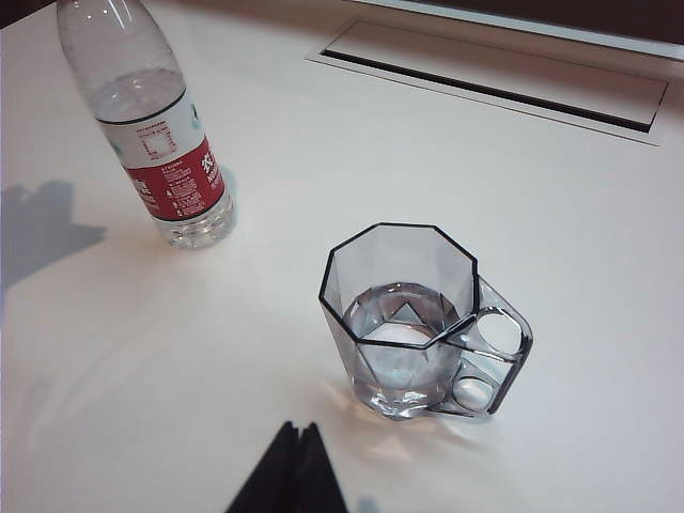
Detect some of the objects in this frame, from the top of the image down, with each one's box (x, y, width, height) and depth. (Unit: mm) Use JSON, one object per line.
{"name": "clear plastic water bottle", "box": [57, 0, 176, 248], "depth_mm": 294}
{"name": "clear plastic mug", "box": [318, 223, 214, 197], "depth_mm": 311}

